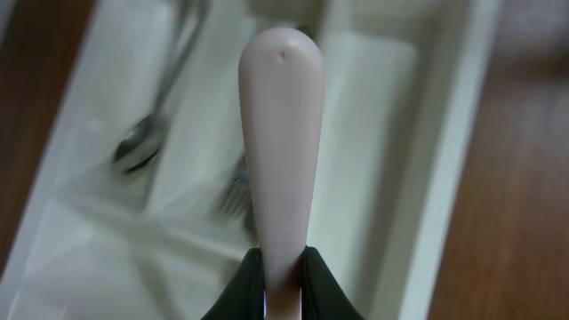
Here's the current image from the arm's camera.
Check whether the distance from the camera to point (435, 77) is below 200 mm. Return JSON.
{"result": false}
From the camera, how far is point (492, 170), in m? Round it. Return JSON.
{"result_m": 0.22}
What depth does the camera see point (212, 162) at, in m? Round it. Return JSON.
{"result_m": 0.28}
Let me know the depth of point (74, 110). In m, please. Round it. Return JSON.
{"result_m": 0.26}
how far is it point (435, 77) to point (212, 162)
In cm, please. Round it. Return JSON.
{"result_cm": 21}
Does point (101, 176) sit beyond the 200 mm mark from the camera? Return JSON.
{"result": true}
